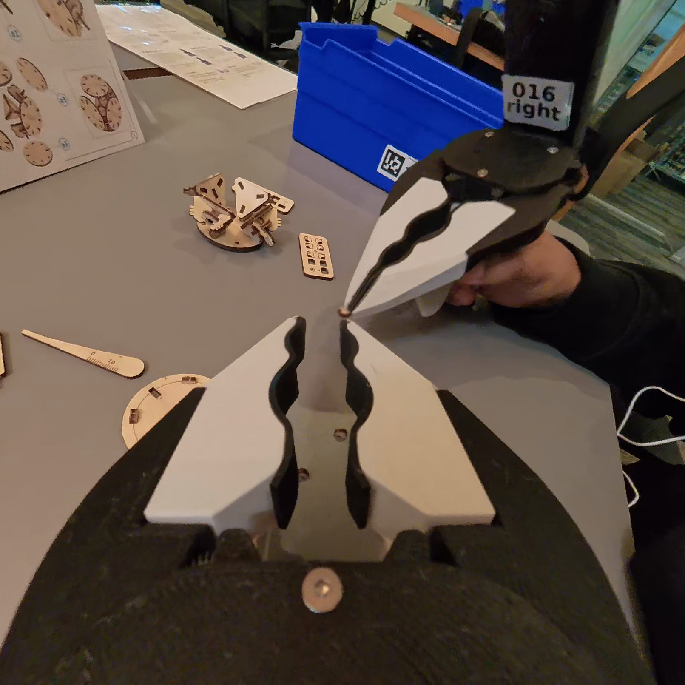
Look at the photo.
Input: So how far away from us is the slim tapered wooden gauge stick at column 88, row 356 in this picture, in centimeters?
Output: 16.8
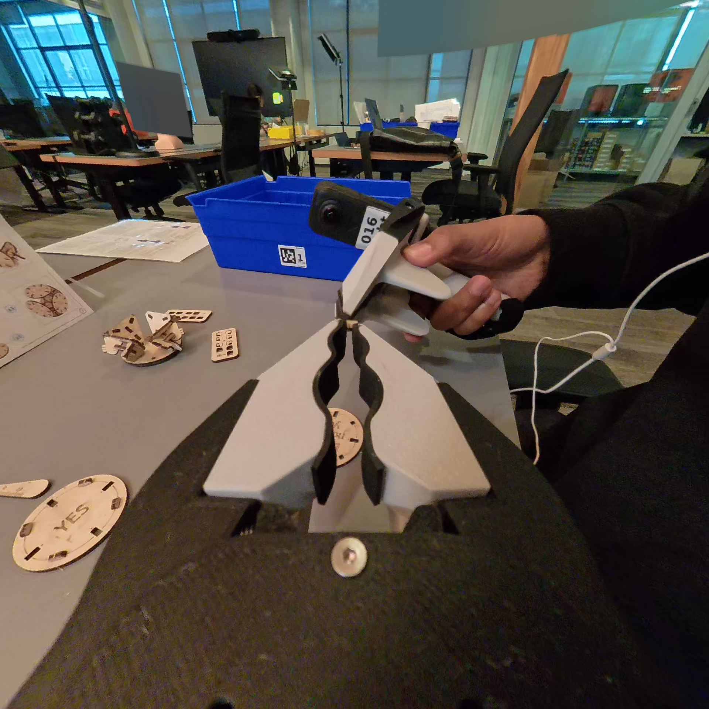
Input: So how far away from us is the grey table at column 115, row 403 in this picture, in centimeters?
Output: 24.8
